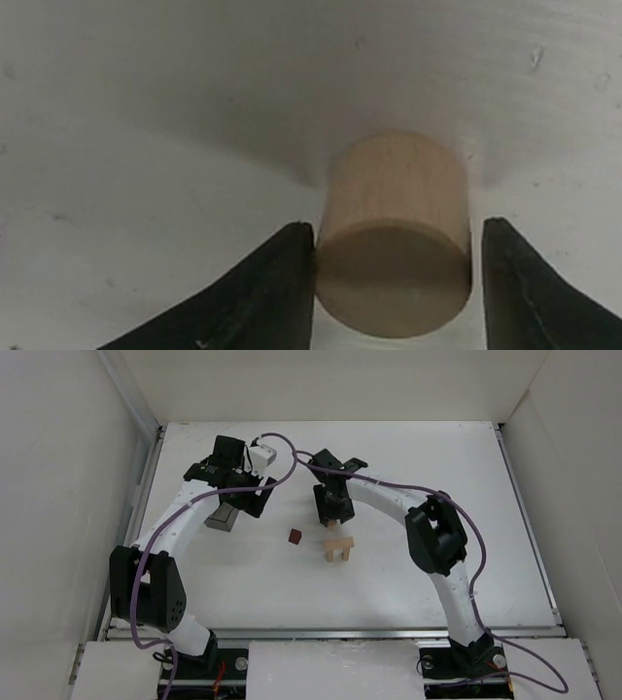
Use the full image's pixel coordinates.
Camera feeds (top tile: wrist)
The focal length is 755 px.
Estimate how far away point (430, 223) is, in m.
0.133
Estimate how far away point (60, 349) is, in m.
0.189
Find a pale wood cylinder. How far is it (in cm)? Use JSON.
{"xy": [396, 257], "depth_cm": 13.4}
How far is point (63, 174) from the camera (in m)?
0.160
